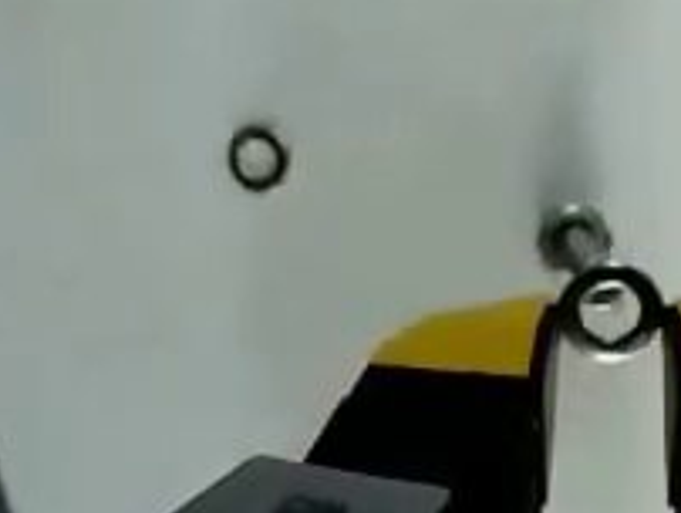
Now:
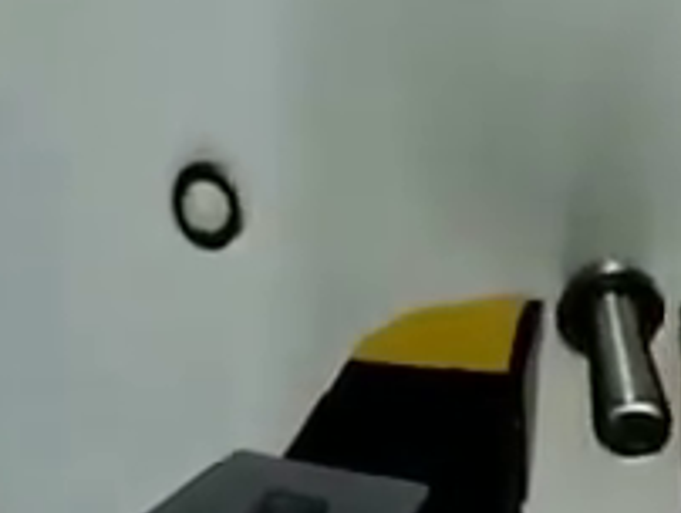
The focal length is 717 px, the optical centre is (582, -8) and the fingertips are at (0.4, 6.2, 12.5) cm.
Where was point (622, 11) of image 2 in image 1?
[575, 29]
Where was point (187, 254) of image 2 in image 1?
[237, 197]
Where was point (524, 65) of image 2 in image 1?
[504, 67]
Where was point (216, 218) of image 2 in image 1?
[265, 166]
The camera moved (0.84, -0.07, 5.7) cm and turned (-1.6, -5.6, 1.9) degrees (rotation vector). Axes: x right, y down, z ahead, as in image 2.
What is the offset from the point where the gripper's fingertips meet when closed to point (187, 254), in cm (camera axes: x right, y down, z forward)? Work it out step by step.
Same point in image 1: (237, 197)
Lens distortion: too large to triangulate
Estimated depth ≈ 13.1 cm
Right of the camera ≈ -8.6 cm
Down from the camera ≈ 5.7 cm
Offset = (right, down, depth) - fingertips = (-8.6, 5.7, 13.1) - (0.4, 6.2, 12.5) = (-9.0, -0.5, 0.6) cm
If I closed now, would that point be between the fingertips? no
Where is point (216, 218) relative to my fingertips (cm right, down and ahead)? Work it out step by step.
Same point in image 1: (265, 166)
Lens distortion: large, but it has little effect on this depth
With the camera's turn undone = (265, 166) rotated by (1.6, 5.6, -1.9) degrees = (353, 148)
Disparity in x = 353 - 216 = 137 px
Pixels from centre = 353 - 582 = -229 px
Depth = (focal length * move right - pixels from centre * move ahead) / disparity = (717 * 0.84 - (-229) * 5.7) / 137 = (602.28 - (-1305.3)) / 137 = 1907.58 / 137 = 13.9 cm
Right of the camera ≈ -8.1 cm
Down from the camera ≈ 5.0 cm
Offset = (right, down, depth) - fingertips = (-8.1, 5.0, 13.9) - (0.4, 6.2, 12.5) = (-8.5, -1.2, 1.4) cm
If I closed now, would that point be between the fingertips? no
